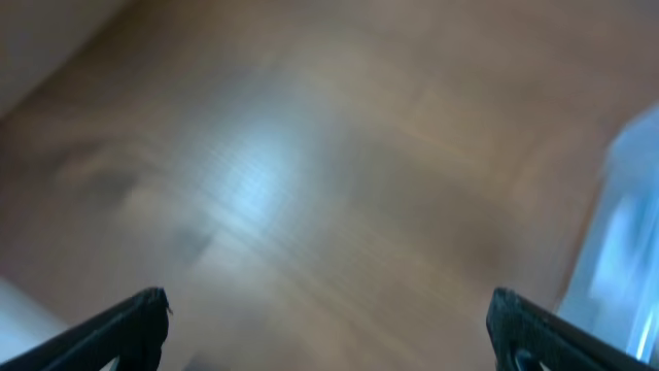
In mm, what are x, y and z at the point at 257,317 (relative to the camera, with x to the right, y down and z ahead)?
(-80, 146, 371)

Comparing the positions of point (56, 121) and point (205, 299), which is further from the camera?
point (56, 121)

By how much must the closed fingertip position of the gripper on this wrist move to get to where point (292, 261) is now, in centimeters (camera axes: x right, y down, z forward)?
(-4.3, 5.5, 29.9)

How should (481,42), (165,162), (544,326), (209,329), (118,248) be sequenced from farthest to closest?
(481,42) > (165,162) > (118,248) > (209,329) > (544,326)

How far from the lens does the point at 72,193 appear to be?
0.414m

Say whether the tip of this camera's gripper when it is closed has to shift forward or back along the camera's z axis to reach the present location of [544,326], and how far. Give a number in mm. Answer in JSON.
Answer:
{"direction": "back", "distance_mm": 24}

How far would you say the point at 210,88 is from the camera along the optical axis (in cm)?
47.7

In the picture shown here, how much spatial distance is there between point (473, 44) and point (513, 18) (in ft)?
0.322

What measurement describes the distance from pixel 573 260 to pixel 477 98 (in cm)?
24.8

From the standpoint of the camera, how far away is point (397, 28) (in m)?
0.530

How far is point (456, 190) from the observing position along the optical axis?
0.434 metres

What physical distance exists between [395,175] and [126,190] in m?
0.344

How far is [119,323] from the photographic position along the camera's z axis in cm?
7.4

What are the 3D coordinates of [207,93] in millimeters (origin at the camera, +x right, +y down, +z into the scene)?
(-174, -132, 474)

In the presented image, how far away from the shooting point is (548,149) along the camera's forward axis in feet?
1.513

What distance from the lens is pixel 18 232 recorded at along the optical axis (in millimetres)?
394

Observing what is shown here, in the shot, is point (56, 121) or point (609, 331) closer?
point (609, 331)

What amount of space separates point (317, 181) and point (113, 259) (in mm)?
258

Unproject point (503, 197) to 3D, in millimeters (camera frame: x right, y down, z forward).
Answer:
(225, 14, 433)

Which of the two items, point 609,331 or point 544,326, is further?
point 609,331

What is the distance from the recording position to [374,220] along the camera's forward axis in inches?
16.37

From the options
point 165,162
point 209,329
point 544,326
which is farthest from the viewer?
point 165,162

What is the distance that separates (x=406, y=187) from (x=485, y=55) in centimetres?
26.4

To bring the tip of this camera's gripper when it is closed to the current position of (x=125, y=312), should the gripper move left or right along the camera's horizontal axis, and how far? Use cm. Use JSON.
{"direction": "left", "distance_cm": 4.7}

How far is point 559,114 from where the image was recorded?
483 millimetres

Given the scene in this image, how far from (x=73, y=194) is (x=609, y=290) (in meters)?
0.664

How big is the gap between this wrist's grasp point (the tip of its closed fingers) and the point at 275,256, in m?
0.311
